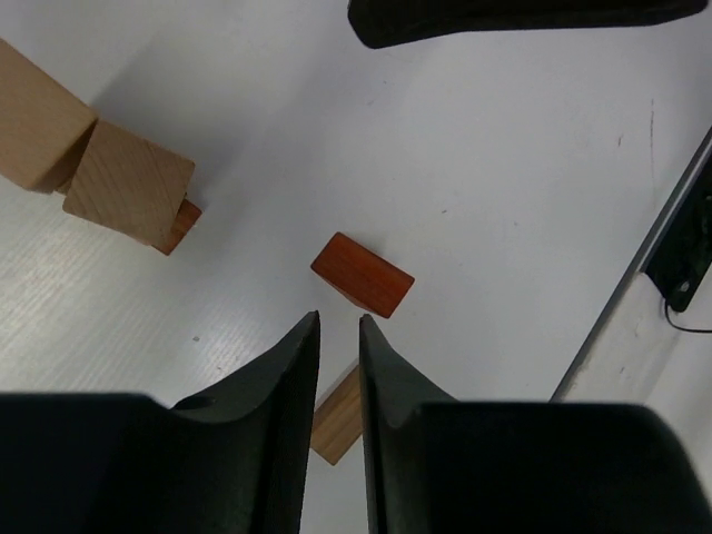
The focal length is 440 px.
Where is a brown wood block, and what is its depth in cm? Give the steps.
Location: (374, 284)
Edge pixels: (322, 252), (400, 301)
Size in the image = sqrt((400 - 322)**2 + (301 - 252)**2) = 92 px
Physical size ~ 5.8 cm
Distance = focal length * physical size / size in the image = 440 * 5.8 / 92 = 27.7 cm
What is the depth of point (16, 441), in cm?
3.3
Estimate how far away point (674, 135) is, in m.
0.407
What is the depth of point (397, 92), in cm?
28.2
